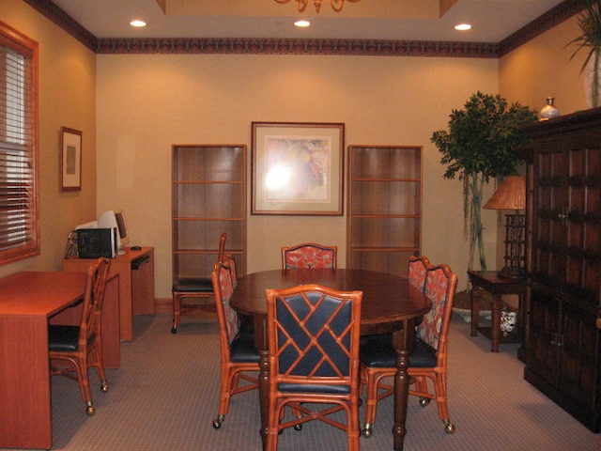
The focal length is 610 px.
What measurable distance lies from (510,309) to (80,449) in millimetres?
4093

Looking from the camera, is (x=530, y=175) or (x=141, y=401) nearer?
(x=141, y=401)

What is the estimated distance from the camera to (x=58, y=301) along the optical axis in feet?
11.5

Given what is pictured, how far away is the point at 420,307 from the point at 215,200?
366cm

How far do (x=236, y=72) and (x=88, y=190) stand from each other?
1972 millimetres

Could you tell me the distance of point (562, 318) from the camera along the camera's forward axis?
3.87 m

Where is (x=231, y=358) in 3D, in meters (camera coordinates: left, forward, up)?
(0.39, 3.47, -0.76)

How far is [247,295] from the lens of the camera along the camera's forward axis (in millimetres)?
3561

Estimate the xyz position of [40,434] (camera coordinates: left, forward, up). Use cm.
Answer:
(138, 321, -111)

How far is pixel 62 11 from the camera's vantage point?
5.39m

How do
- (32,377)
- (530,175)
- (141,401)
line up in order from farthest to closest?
(530,175) → (141,401) → (32,377)

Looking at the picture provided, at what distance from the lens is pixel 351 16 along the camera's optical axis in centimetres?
564

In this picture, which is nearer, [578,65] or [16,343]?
[16,343]

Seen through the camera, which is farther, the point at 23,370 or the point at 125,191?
the point at 125,191

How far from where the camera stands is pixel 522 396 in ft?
13.5

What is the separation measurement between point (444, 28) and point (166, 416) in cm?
444

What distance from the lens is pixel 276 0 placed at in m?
3.85

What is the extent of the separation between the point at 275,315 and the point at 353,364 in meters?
0.44

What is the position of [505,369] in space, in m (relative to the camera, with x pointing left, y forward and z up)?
(-1.59, 4.70, -1.12)

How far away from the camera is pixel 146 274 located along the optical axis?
6.27 m

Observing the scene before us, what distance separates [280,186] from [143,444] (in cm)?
362

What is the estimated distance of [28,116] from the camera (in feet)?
15.6

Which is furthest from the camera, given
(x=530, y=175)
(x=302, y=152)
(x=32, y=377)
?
(x=302, y=152)
